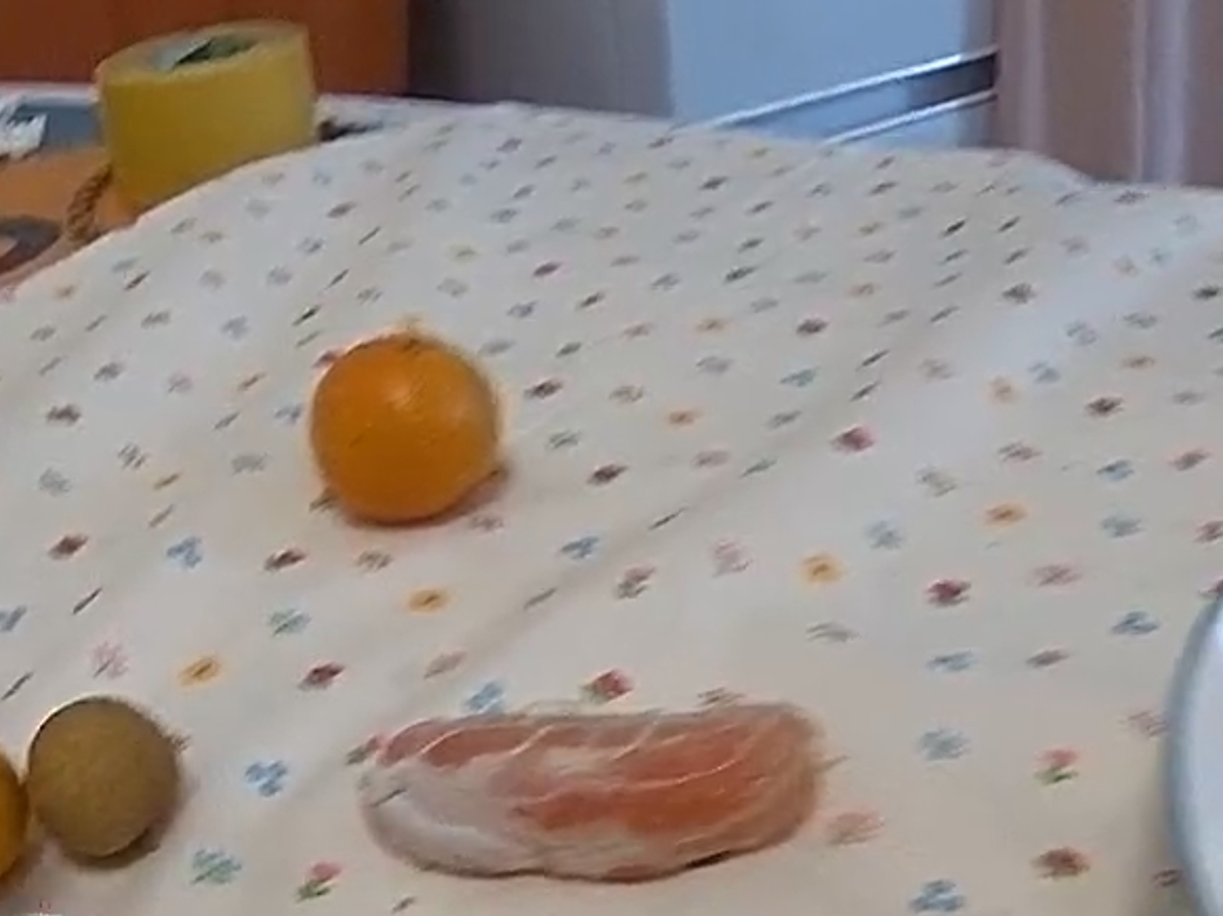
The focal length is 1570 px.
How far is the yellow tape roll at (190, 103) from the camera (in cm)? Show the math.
Real size ≈ 7.9 cm
Edges: (103, 139), (311, 67)
Apparent size = √((311 - 103)² + (139 - 67)²) = 220 px
Depth = focal length × real size / apparent size = 1570 × 7.9 / 220 = 56.4 cm
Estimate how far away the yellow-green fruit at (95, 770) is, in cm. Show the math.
Real size ≈ 2.6 cm
Edges: (47, 722), (157, 832)
Apparent size = √((157 - 47)² + (832 - 722)²) = 156 px
Depth = focal length × real size / apparent size = 1570 × 2.6 / 156 = 26.2 cm
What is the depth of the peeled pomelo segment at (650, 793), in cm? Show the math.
Real size ≈ 7.2 cm
Edges: (364, 804), (816, 787)
Apparent size = √((816 - 364)² + (804 - 787)²) = 452 px
Depth = focal length × real size / apparent size = 1570 × 7.2 / 452 = 25.0 cm
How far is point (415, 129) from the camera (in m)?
0.562
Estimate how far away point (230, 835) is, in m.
0.259
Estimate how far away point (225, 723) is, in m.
0.284
